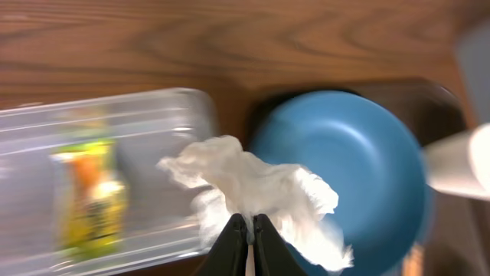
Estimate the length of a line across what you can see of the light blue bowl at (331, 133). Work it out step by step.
Actual size: about 20.0 cm
Edge pixels: (298, 96), (409, 249)
Size in the image = sqrt((409 - 298)^2 + (249 - 96)^2) = 189 px
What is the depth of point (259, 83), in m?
0.327
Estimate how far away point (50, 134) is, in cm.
28.8
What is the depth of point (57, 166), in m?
0.282
